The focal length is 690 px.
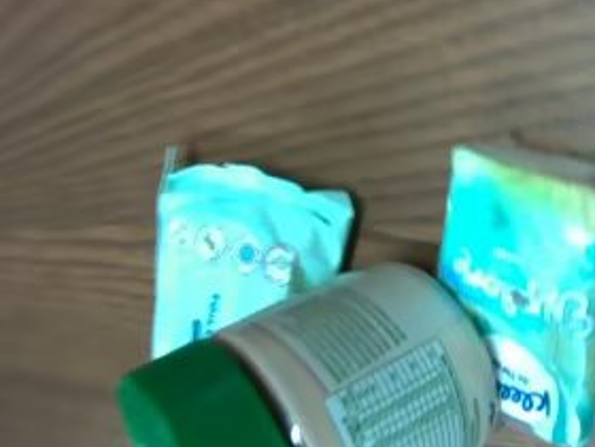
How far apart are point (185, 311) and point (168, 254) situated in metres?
0.02

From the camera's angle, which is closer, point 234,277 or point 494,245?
point 494,245

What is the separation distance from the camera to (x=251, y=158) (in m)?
0.26

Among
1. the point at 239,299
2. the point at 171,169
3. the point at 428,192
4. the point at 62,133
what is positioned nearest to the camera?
the point at 428,192

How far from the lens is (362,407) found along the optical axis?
16.2cm

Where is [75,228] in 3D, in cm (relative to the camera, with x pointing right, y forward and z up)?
(-9.5, 32.7, -0.3)

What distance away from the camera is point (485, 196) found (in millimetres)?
171

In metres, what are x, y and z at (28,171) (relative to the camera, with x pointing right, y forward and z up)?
(-0.117, 0.341, 0.022)

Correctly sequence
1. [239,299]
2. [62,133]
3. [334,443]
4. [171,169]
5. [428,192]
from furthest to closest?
1. [62,133]
2. [171,169]
3. [239,299]
4. [428,192]
5. [334,443]

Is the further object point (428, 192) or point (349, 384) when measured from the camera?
point (428, 192)

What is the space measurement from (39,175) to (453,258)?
219 millimetres

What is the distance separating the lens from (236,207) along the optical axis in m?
0.24

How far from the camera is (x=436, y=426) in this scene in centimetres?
17.0

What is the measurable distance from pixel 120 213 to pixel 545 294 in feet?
0.65

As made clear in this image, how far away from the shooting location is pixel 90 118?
30.7 cm

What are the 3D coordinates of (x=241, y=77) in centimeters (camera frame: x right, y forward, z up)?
(-1.8, 25.4, 5.0)

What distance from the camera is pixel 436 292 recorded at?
0.18m

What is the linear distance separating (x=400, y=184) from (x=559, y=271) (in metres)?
0.07

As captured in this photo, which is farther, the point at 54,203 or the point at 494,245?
the point at 54,203

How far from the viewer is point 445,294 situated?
0.18 meters

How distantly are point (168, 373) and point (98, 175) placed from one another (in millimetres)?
164

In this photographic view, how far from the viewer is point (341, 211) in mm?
225

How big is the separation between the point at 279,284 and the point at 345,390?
7.0 centimetres
